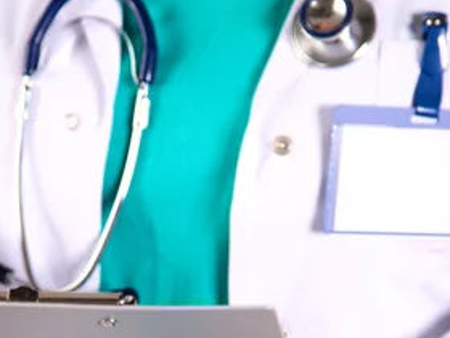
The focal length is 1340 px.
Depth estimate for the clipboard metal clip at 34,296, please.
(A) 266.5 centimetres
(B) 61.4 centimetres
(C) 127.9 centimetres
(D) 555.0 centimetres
B
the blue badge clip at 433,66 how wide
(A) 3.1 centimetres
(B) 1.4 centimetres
B
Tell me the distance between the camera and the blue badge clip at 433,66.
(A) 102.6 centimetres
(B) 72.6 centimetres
B
